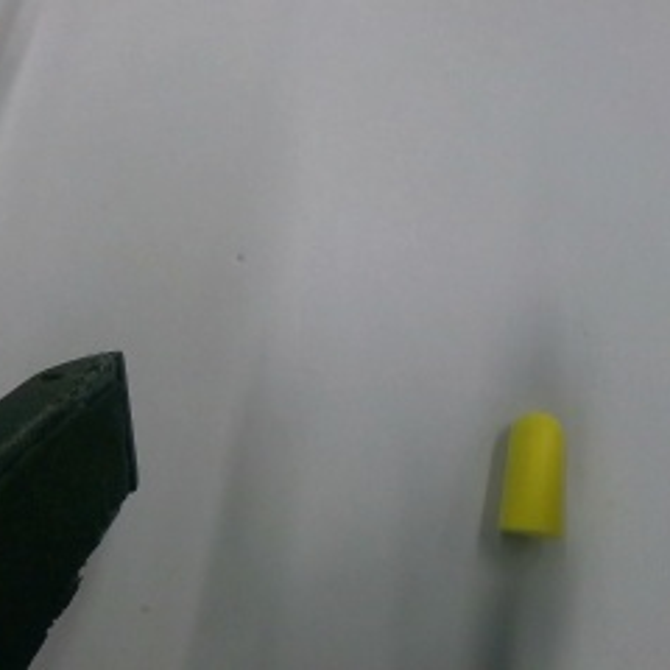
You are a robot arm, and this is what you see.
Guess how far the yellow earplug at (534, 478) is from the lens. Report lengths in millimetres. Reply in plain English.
Seen from the camera, the yellow earplug at (534, 478) lies at a depth of 119 millimeters.
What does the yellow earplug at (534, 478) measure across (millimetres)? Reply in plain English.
A grasp on the yellow earplug at (534, 478) requires a jaw opening of about 11 millimeters.
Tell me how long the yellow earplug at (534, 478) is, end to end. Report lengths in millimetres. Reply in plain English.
The longest visible dimension of the yellow earplug at (534, 478) is 24 millimeters.
